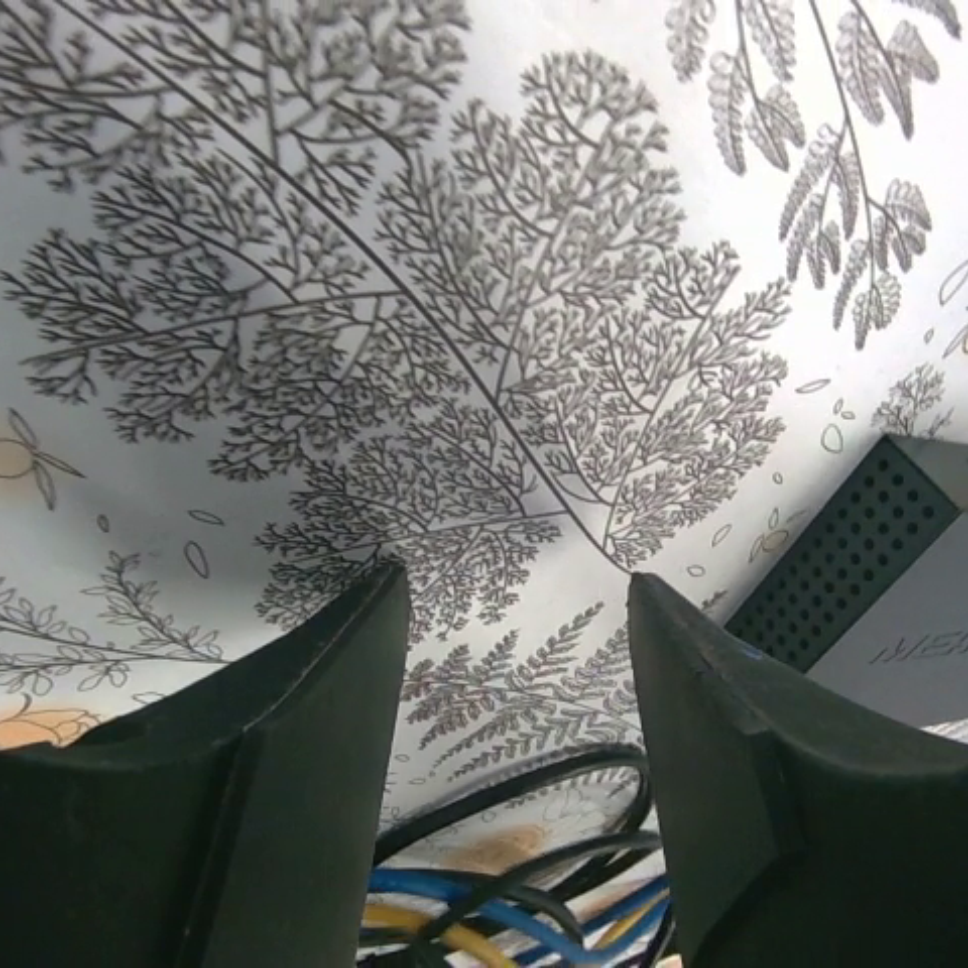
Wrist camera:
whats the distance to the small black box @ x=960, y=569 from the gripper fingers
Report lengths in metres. 0.106 m, roughly.
